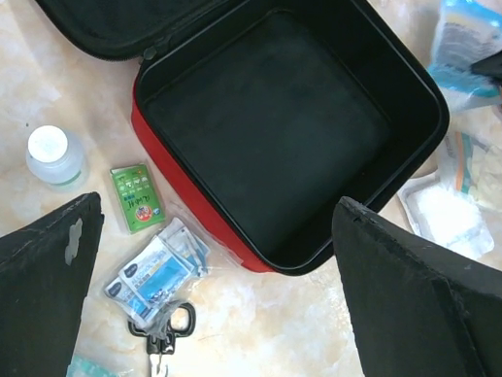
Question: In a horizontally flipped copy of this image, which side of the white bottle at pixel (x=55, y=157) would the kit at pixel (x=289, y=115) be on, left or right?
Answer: left

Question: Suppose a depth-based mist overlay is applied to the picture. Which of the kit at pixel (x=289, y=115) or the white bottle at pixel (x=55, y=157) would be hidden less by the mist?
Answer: the white bottle

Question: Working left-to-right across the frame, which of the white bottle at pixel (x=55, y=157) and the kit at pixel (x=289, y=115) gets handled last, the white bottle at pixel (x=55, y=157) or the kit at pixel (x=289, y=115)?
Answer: the kit

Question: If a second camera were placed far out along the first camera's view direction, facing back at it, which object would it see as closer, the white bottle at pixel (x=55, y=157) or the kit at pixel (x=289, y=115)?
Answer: the kit

